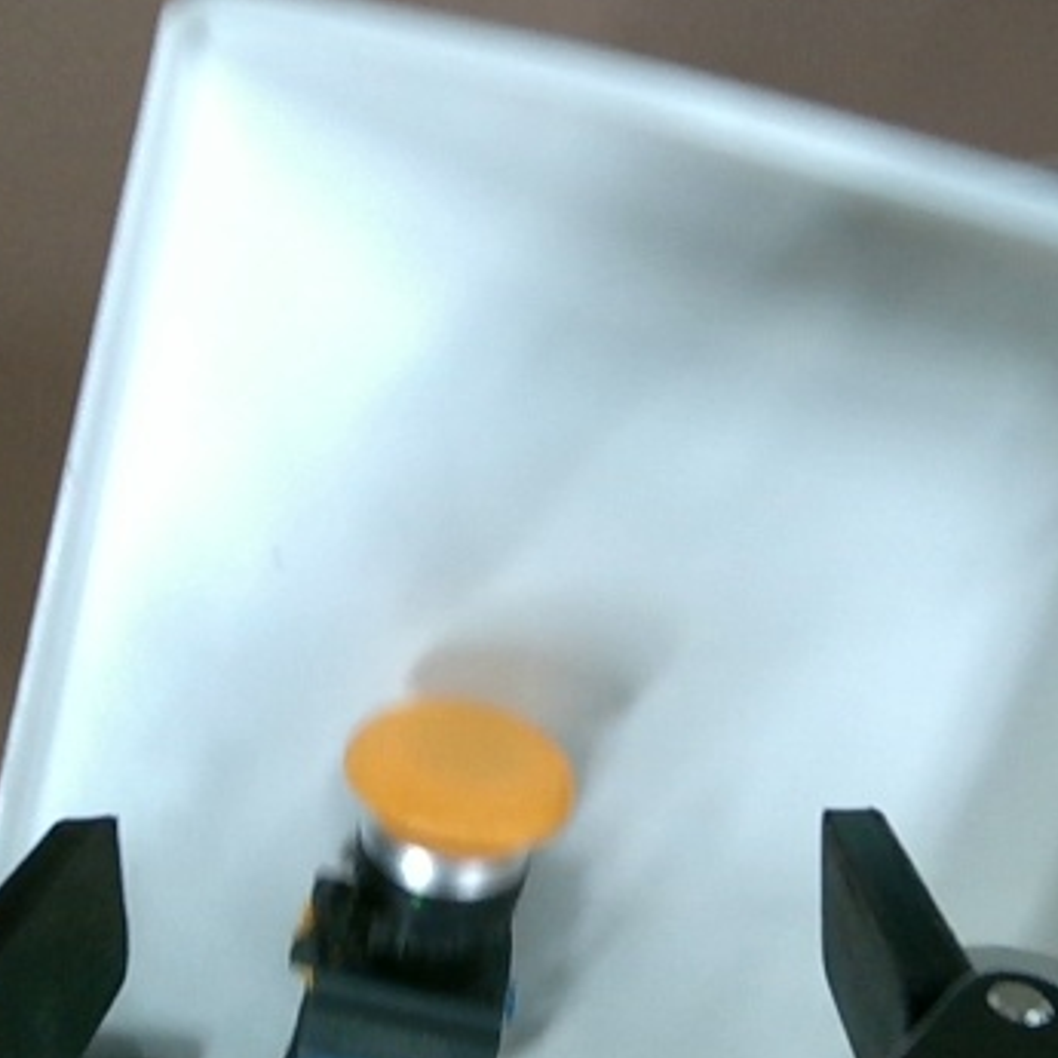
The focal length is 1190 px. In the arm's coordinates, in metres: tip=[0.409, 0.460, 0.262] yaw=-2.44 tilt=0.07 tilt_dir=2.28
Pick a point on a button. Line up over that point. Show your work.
Button: at (446, 811)
Where the gripper would land: (489, 653)
Gap right in the image ≈ -0.007 m
Gap up in the image ≈ -0.019 m
Image right, in the arm's axes = (cos(yaw), sin(yaw)) = (cos(-2.44), sin(-2.44)) = (-0.764, -0.645)
Image up, in the arm's axes = (-sin(yaw), cos(yaw)) = (0.645, -0.764)
Move = gap right × image right + gap up × image up = -0.007 × (-0.764, -0.645) + (-0.019) × (0.645, -0.764) = (-0.007, 0.019) m
Target = tip + move = (0.409, 0.460) + (-0.007, 0.019) = (0.402, 0.479) m
Length of the move = √((-0.007)² + 0.019²) = 0.02025 m
Lined up before moving (within 0.02 m)? 0.02025 ≥ 0.02, so no
